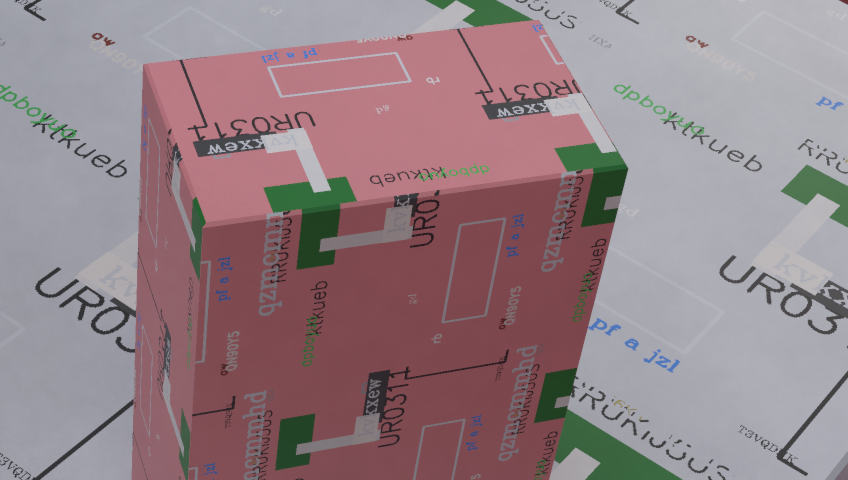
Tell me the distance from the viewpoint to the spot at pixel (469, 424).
0.492 metres

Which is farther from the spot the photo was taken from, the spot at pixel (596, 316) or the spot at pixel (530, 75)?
the spot at pixel (596, 316)

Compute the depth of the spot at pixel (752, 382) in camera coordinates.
0.640 metres

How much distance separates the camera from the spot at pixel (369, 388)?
0.469 metres

